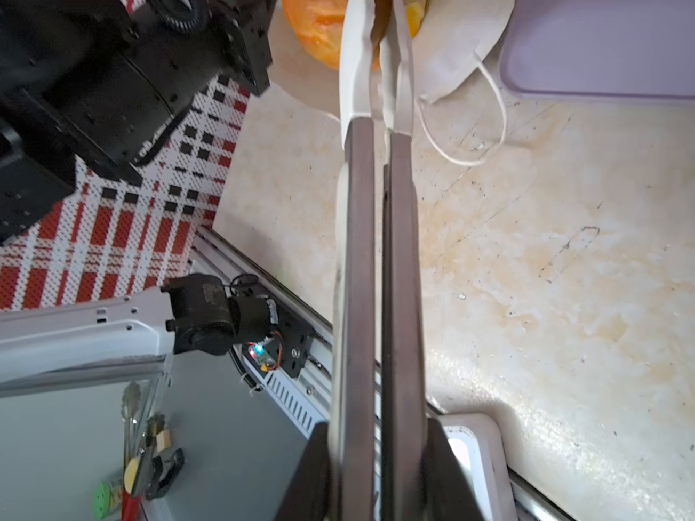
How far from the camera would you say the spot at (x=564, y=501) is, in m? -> 0.278
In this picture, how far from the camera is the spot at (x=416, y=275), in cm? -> 8.9
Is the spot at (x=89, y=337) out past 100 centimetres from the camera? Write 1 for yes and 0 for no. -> 0
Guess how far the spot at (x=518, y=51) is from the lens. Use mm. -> 326
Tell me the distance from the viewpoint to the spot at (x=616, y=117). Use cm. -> 27.0
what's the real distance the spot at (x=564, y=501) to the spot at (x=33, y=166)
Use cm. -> 41.7
